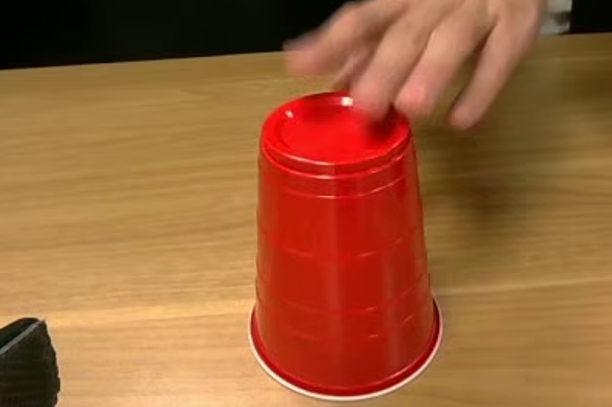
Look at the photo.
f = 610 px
Query: Find the true width of the red cup at (x=347, y=319).
Result: about 72 mm
Query: What's your best estimate of how long the red cup at (x=347, y=319) is?
Result: about 134 mm
